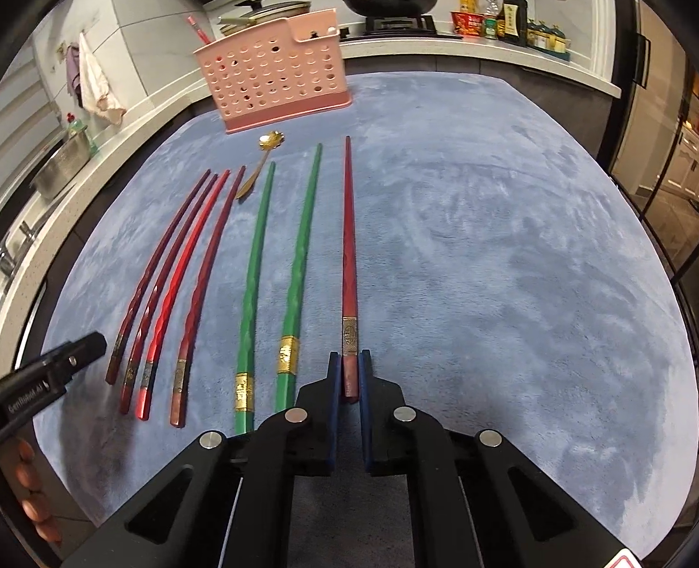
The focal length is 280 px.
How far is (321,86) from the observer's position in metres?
0.288

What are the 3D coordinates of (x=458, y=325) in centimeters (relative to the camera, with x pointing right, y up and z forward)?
(5.4, -2.0, 12.9)

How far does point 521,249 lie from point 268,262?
0.162 meters

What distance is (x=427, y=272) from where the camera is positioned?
5.88 inches

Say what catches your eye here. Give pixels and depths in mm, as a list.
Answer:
- blue mat (483, 260): 148 mm
- gold spoon (266, 145): 264 mm
- pink perforated utensil basket (273, 68): 257 mm

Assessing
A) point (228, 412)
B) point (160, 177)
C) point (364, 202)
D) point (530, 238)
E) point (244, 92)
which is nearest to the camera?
point (228, 412)

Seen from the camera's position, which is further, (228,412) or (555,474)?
(228,412)

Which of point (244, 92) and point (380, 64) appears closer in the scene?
point (244, 92)

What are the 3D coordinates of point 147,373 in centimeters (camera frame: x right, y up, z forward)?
(-13.1, -5.7, 13.6)

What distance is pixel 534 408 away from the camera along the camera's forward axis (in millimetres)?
97

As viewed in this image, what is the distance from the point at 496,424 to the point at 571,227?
15.2cm

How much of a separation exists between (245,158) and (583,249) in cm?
32.6

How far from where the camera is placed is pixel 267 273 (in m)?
0.168

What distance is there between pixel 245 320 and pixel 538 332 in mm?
159

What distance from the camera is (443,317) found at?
0.436ft

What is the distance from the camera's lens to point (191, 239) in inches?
7.84

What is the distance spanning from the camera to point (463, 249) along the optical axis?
0.154 m

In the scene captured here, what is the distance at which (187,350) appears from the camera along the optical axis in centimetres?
14.1
